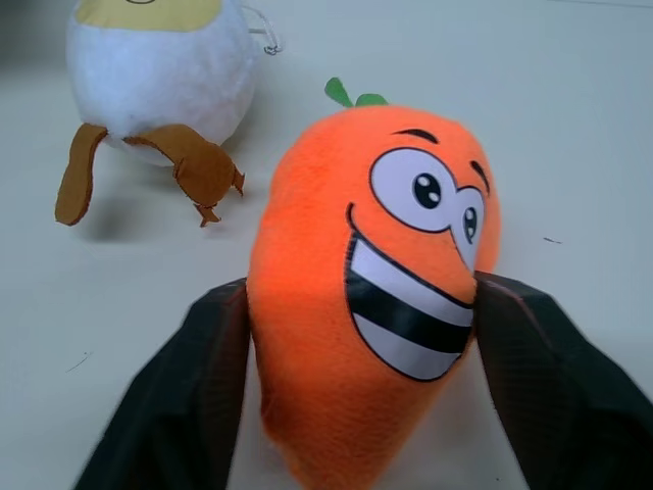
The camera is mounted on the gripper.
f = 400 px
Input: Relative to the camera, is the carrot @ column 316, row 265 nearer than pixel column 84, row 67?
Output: Yes.
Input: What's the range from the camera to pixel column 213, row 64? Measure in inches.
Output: 5.1 inches.
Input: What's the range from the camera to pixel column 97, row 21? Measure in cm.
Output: 12.2 centimeters.
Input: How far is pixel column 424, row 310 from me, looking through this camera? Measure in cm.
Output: 8.1 centimeters.
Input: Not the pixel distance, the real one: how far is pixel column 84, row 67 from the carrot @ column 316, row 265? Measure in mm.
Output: 101 millimeters.
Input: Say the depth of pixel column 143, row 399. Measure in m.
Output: 0.063 meters.
